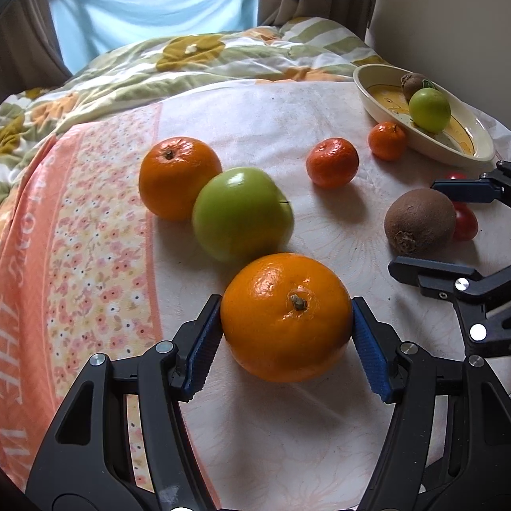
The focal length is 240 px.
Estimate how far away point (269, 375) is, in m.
0.088
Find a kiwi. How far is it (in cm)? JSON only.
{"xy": [419, 223], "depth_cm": 13.5}
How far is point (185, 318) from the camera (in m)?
0.128
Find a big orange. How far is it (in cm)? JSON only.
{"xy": [285, 309], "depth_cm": 8.6}
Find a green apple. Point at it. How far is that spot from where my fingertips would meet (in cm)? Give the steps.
Where the fingertips would meet: at (287, 301), depth ≈ 13.1 cm
Green apple: at (241, 214), depth ≈ 11.3 cm
Forward = object depth - fingertip depth = 11.3 - 13.1 = -1.8 cm
Right of the fingertips ≈ -2.2 cm
Down from the fingertips ≈ -4.6 cm
Total distance = sqrt(forward^2 + right^2 + down^2) = sqrt((-1.8)^2 + (-2.2)^2 + (-4.6)^2) = 5.4 cm
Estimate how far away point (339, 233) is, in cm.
16.4
